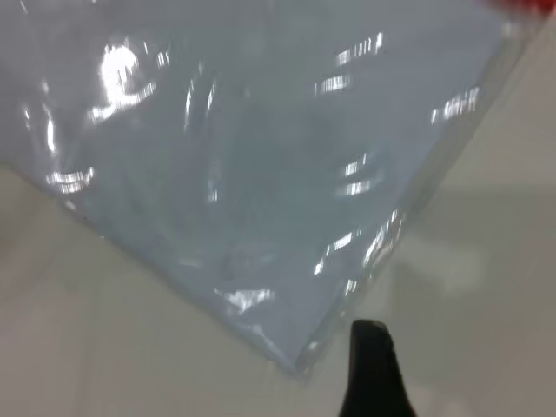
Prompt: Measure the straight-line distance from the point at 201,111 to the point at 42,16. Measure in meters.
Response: Approx. 0.123 meters.

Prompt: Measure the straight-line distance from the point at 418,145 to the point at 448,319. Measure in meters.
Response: Approx. 0.093 meters.

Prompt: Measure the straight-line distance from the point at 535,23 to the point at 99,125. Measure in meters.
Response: Approx. 0.249 meters.

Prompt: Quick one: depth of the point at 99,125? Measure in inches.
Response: Approx. 12.8 inches.

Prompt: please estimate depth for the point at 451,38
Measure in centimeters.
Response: Approx. 28.0 centimeters.

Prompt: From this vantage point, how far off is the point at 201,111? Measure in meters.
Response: Approx. 0.310 meters.

